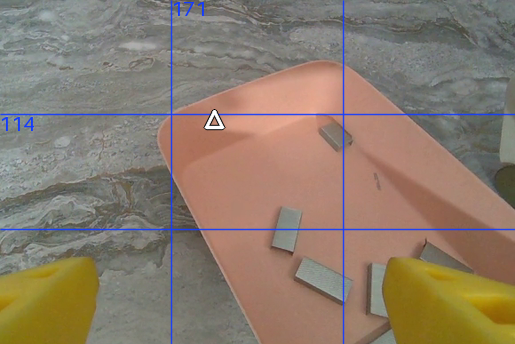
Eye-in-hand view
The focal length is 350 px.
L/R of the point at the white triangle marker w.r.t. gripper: Left
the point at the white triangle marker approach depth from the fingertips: 0.132 m
